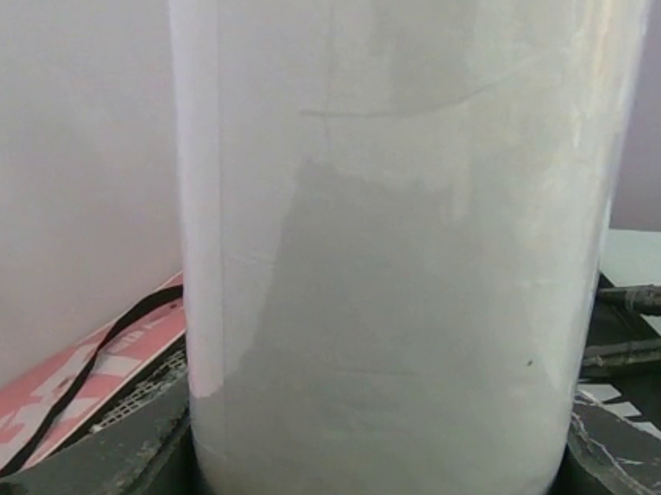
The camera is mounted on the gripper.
Query: I'm trying to tell which is farther from the camera, the surface at 160,117 or the surface at 85,470.
Result: surface at 160,117
Query: So how far away from us is the surface at 197,112 in this picture? Give it in mm. Number only.
Result: 74
Query: Say the depth of the surface at 242,273. Give it in mm. Number only.
Result: 75
Query: What is the distance between the camera and the surface at 104,475? Give it in mm. Number only.
Result: 80
Query: Distance between the surface at 242,273 and the surface at 104,475 please
Give it in mm. Number only.
Result: 29
